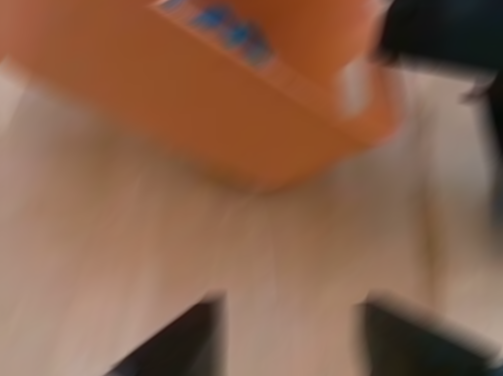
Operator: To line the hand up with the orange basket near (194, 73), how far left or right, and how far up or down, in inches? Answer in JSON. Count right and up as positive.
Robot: {"right_in": -1.0, "up_in": 2.0}
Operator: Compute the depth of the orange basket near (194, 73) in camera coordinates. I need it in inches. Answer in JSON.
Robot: {"answer_in": 6.1}
